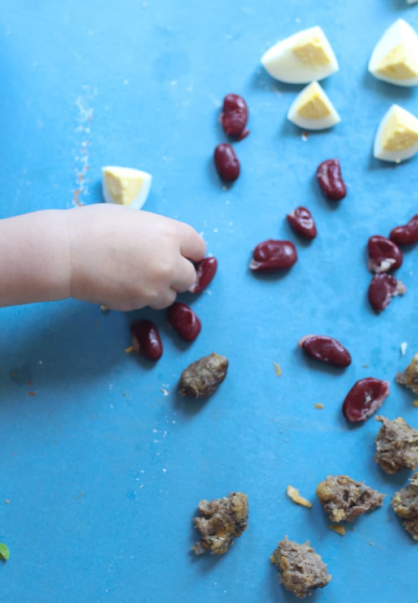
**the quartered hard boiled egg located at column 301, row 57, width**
about 1.9 centimeters

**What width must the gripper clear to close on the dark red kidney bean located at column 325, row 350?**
about 0.9 centimeters

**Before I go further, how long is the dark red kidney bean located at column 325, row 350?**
about 2.0 centimeters

